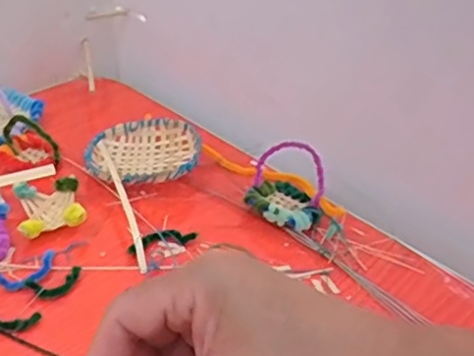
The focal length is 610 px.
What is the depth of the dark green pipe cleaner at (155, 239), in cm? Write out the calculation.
Edges: (128, 247), (197, 234)
Actual span ≈ 5.9 cm
Span in pixels = √((197 - 128)² + (247 - 234)²) = 70 px
Depth = focal length × actual span / span in pixels = 610 × 5.9 / 70 = 51.4 cm
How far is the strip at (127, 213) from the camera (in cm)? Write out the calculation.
Edges: (101, 139), (147, 272)
Actual span ≈ 12.4 cm
Span in pixels = √((147 - 101)² + (272 - 139)²) = 141 px
Depth = focal length × actual span / span in pixels = 610 × 12.4 / 141 = 53.6 cm
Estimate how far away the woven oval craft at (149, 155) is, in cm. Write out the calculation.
Edges: (83, 155), (202, 147)
Actual span ≈ 11.4 cm
Span in pixels = √((202 - 83)² + (155 - 147)²) = 119 px
Depth = focal length × actual span / span in pixels = 610 × 11.4 / 119 = 58.4 cm
